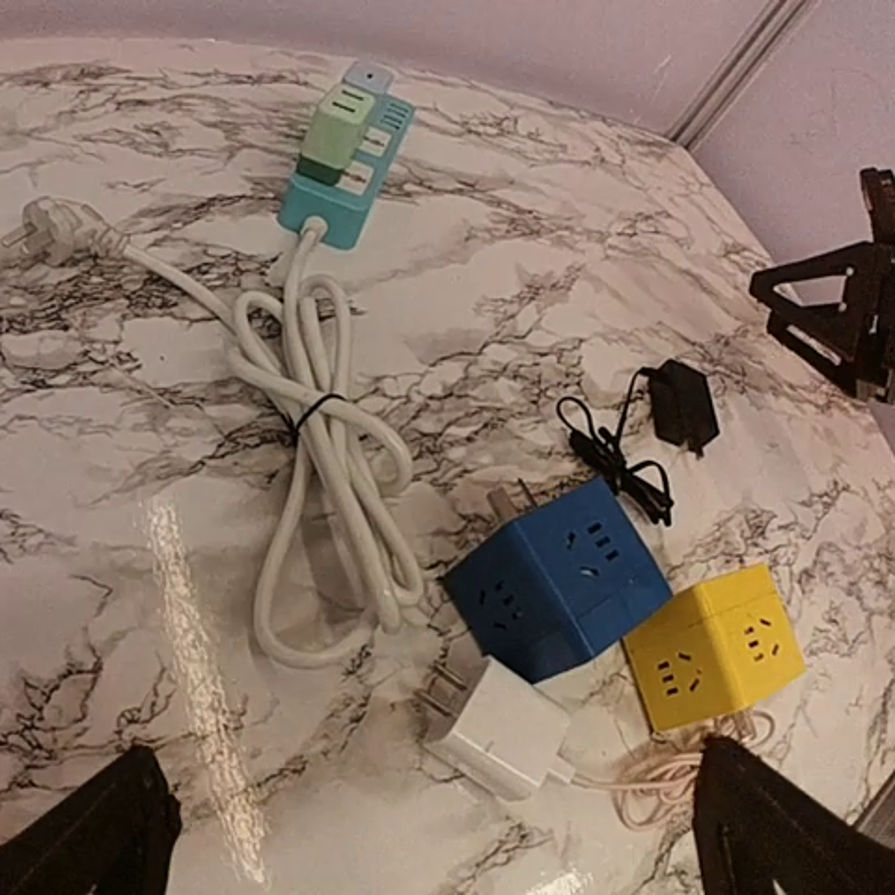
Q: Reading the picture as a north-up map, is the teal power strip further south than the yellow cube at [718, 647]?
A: No
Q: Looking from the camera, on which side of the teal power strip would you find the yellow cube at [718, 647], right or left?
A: Right
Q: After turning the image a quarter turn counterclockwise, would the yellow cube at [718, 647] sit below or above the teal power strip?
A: Above
